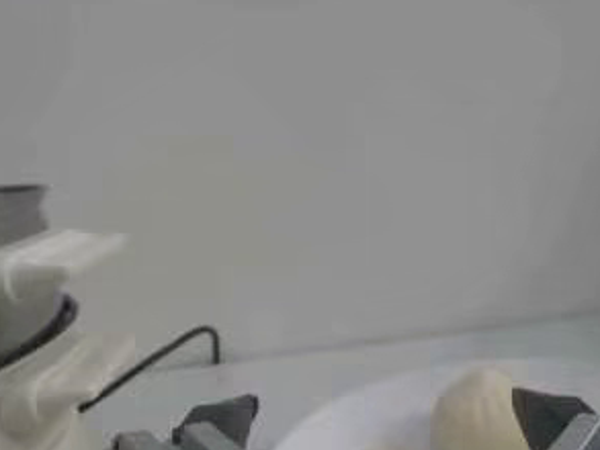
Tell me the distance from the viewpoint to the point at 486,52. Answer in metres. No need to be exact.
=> approximately 0.71 metres
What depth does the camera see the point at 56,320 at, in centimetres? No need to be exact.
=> approximately 36 centimetres
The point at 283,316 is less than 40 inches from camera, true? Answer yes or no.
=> yes
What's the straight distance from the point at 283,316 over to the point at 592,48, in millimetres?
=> approximately 446 millimetres
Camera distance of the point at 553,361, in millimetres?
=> approximately 547 millimetres
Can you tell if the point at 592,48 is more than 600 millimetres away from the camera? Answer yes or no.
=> yes
